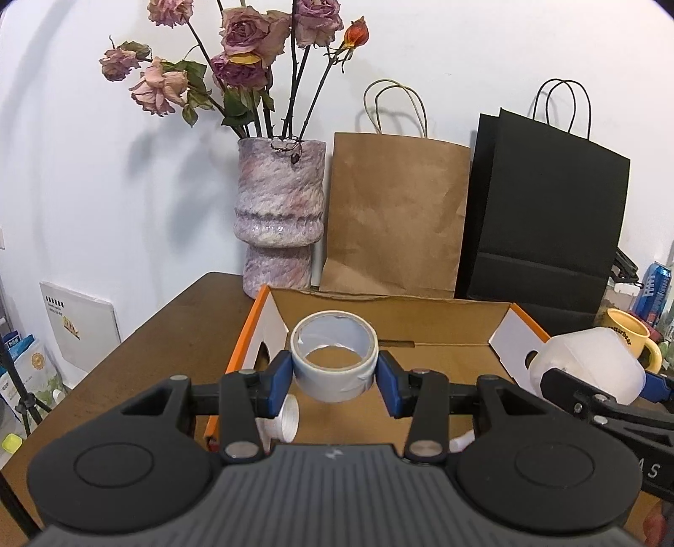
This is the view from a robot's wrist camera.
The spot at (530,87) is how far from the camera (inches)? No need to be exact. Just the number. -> 15
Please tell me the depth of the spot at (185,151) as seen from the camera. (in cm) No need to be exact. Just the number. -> 51
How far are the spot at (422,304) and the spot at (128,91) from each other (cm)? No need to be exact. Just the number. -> 70
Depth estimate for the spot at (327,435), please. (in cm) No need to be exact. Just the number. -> 26
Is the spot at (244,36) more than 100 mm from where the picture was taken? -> yes
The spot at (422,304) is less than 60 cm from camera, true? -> yes
